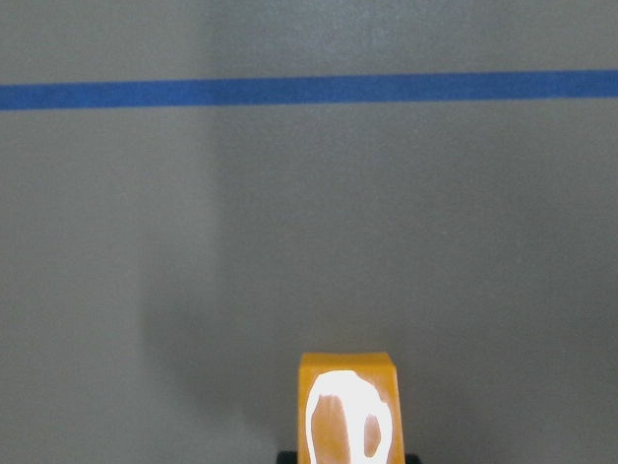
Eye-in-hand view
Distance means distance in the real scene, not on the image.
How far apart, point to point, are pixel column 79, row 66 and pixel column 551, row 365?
About 8.0 inches.
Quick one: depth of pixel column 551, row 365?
About 6.3 inches.
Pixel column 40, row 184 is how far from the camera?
About 6.8 inches.
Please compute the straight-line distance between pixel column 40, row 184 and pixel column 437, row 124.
About 5.9 inches.
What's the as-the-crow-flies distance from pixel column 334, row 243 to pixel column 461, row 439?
About 3.2 inches.
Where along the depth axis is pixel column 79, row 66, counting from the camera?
About 6.8 inches.
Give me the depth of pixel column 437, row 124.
About 6.4 inches.
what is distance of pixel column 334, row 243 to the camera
About 6.5 inches.
